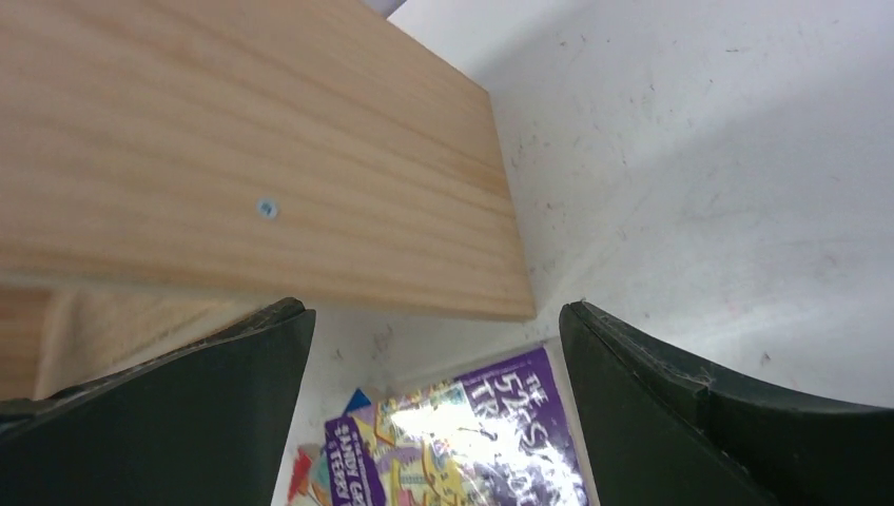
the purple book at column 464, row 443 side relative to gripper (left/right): right
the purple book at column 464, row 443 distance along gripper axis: 0.018 meters
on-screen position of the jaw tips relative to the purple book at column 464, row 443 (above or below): above
